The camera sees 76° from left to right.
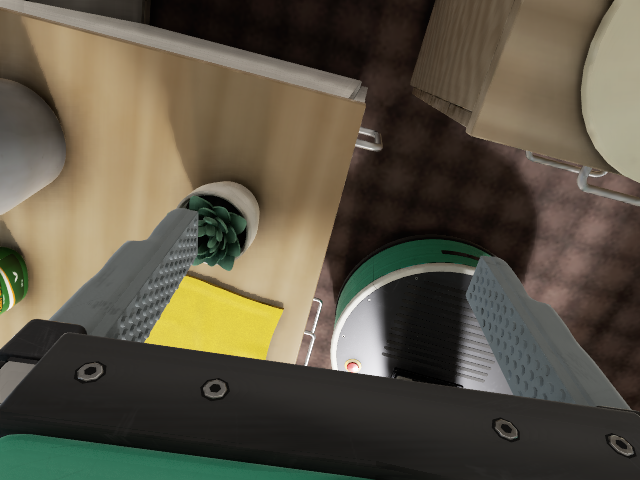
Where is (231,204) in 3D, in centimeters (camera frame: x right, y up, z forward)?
(-9.1, 3.7, 42.2)

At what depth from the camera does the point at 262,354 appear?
1.796 ft

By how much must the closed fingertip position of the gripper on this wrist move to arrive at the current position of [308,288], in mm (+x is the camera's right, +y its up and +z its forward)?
(-21, -54, 344)

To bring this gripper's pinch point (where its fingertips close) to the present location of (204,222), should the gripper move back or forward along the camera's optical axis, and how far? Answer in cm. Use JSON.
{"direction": "forward", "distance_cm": 22.7}

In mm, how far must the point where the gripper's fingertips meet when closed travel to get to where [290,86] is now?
305

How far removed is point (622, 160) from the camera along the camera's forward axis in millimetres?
358

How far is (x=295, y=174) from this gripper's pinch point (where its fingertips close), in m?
0.303

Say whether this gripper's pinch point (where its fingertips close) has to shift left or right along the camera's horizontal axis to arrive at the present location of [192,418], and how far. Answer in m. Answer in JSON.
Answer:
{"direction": "left", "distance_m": 0.027}

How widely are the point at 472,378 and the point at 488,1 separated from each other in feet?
3.131

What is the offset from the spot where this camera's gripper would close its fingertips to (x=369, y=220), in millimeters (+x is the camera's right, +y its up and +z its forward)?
(146, 66, 1102)

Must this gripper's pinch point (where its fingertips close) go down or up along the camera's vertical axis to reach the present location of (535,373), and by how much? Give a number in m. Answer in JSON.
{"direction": "down", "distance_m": 0.032}

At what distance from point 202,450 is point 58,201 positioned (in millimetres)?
541

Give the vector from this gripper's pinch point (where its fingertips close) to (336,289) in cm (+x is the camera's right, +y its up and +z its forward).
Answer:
(4.8, -16.0, 120.8)

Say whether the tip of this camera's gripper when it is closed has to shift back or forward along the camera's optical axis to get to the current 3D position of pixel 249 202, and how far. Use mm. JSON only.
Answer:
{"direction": "forward", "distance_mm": 264}

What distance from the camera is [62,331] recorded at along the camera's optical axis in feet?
0.287

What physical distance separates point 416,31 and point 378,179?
39.8 cm

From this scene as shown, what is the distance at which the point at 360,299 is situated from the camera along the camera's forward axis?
106.9 centimetres

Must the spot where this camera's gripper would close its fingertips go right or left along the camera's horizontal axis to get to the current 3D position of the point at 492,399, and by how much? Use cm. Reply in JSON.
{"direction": "right", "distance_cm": 2.5}

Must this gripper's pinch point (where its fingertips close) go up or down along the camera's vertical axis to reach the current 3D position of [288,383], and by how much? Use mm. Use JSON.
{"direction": "down", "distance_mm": 19}

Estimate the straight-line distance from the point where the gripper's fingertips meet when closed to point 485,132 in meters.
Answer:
0.278
